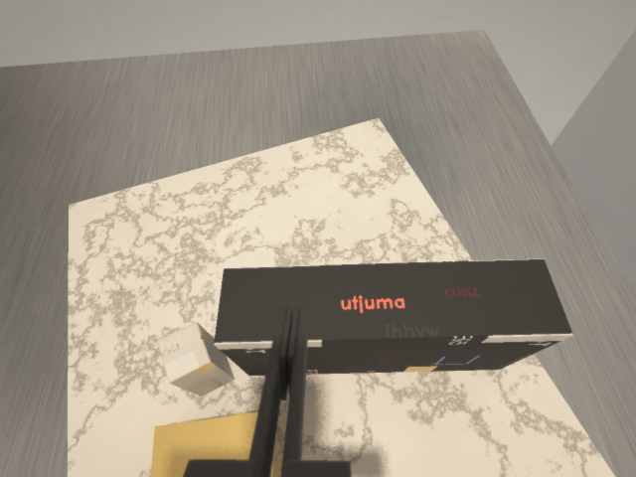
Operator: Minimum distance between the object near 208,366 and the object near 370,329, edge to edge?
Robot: 1cm.
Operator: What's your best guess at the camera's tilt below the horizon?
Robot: 59 deg.
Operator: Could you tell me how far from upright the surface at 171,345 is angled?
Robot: 90 deg.
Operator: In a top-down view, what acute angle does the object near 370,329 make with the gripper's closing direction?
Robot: 2 deg.
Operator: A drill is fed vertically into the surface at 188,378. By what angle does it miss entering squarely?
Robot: 89 deg.
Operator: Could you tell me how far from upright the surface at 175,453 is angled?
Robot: 90 deg.
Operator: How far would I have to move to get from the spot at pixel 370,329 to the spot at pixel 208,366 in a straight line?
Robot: 12cm.
